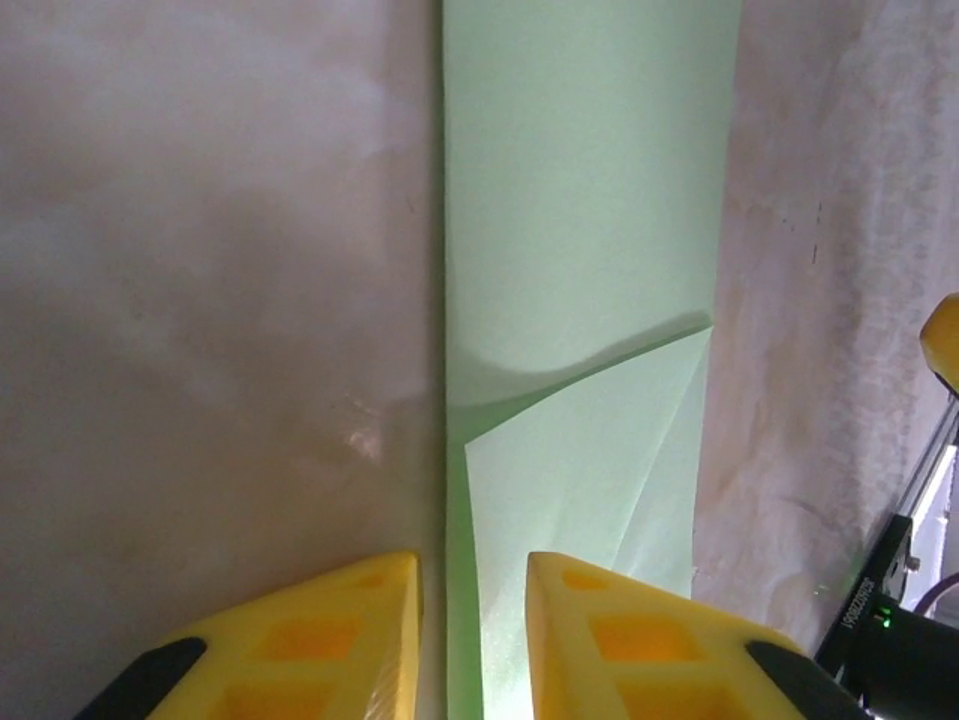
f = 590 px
if the hand moves 3 centimetres straight ahead, does it still fall short of the paper sheet at (585, 210)

Yep.

Lateral shift needed to align the end effector with the paper sheet at (585, 210) (cm)?

Right: 2.1 centimetres.

in gripper frame, up/down to the paper sheet at (585, 210) (cm)?

Up: 4.8 centimetres.

